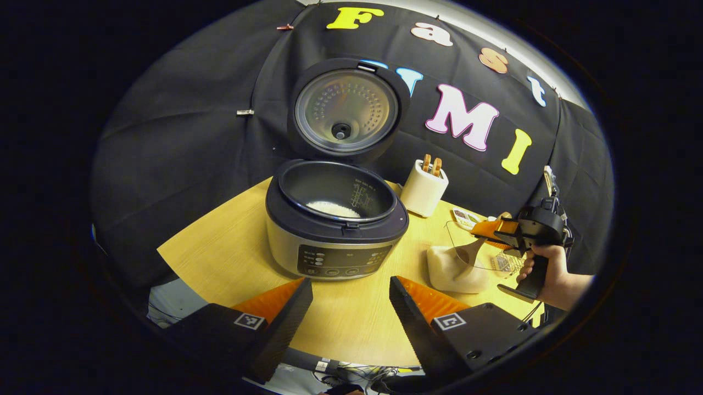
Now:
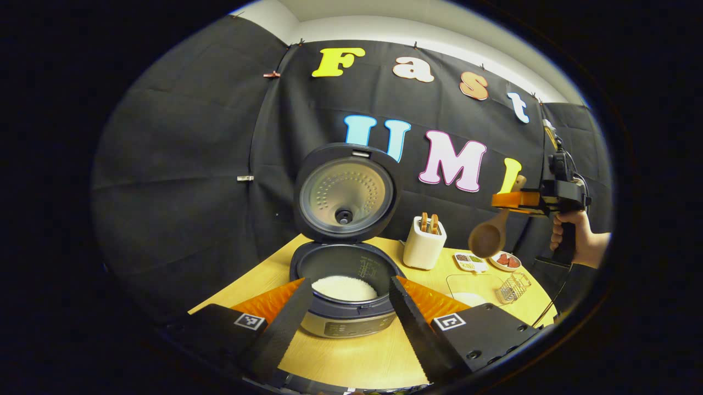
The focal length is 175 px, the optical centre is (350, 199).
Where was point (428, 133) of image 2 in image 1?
[441, 85]
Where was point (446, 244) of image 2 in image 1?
[445, 195]
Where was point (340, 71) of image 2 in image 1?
[356, 25]
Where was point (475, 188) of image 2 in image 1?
[482, 148]
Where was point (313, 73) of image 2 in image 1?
[328, 26]
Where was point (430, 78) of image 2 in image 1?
[449, 43]
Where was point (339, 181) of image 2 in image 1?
[340, 93]
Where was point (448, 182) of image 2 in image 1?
[455, 134]
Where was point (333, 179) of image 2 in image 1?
[334, 90]
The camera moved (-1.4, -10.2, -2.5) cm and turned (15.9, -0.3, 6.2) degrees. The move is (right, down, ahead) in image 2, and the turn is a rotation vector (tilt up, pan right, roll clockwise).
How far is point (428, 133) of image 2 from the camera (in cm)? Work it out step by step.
In image 1: (441, 85)
Lens distortion: too large to triangulate
Depth by eye: about 75.1 cm
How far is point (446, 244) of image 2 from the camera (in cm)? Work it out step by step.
In image 1: (445, 195)
Lens distortion: too large to triangulate
Depth by eye: about 82.2 cm
